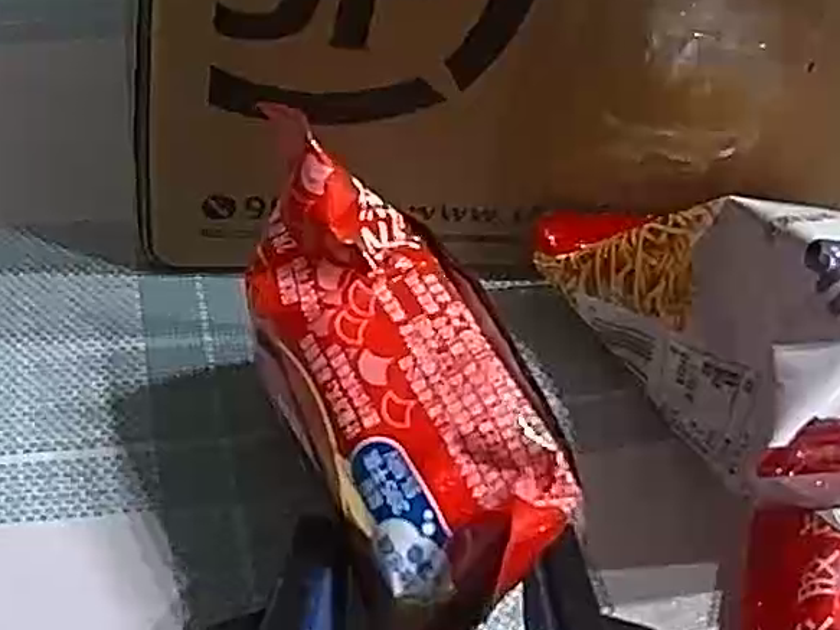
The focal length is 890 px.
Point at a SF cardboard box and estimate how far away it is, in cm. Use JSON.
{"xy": [513, 12], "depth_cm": 14.3}
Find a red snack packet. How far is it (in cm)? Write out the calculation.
Position in the image: (385, 356)
Edges: (285, 419), (484, 305)
Apparent span = sqrt((484 - 285)**2 + (419 - 305)**2) = 229 px
Real span ~ 3.1 cm
Depth = focal length * real span / apparent span = 890 * 3.1 / 229 = 12.0 cm
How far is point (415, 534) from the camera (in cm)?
10.5
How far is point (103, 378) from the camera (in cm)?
15.9
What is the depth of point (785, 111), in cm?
17.3
